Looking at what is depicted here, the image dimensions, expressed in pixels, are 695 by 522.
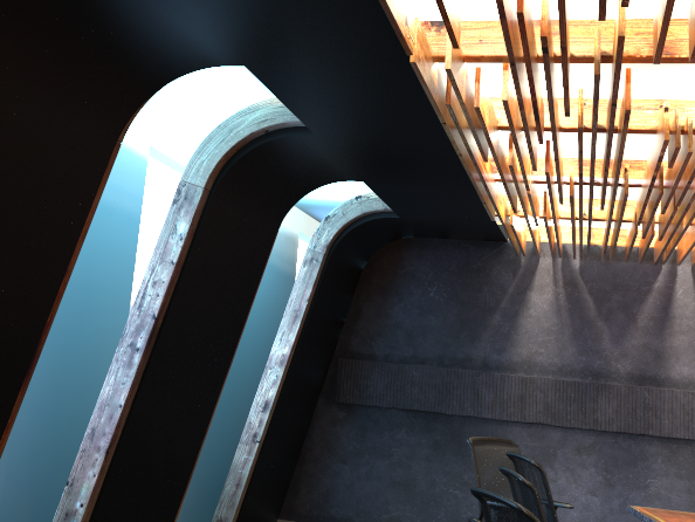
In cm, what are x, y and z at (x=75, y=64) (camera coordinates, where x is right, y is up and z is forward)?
(-120, 86, 441)

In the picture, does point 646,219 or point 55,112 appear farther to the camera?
point 646,219

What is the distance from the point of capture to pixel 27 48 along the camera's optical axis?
406cm

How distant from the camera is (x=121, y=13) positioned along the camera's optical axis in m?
4.23

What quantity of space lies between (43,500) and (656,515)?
172 inches

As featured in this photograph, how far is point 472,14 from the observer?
18.3 ft

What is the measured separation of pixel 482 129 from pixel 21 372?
2.65 meters

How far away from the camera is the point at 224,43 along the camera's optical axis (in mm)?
4679

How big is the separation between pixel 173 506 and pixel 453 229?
3.97 meters

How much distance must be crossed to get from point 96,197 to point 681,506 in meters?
7.27

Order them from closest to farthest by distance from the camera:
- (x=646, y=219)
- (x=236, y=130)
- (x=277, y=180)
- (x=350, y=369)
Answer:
(x=236, y=130) → (x=277, y=180) → (x=646, y=219) → (x=350, y=369)

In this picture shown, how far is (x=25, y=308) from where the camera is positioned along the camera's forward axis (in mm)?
4832

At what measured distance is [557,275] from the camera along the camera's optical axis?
35.6ft

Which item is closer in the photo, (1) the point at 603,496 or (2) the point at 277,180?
(2) the point at 277,180

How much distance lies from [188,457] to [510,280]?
4417mm

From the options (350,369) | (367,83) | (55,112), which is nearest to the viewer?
(55,112)

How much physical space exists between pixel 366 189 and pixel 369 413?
235cm

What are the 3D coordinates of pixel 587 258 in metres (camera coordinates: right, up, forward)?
(2.38, 0.05, 10.56)

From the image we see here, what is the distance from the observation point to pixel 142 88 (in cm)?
498

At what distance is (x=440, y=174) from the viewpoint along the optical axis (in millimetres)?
7445

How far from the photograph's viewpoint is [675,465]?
10426 mm

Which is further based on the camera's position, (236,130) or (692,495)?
(692,495)

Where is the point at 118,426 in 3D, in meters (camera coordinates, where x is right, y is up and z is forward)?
(-1.40, -1.00, 6.42)
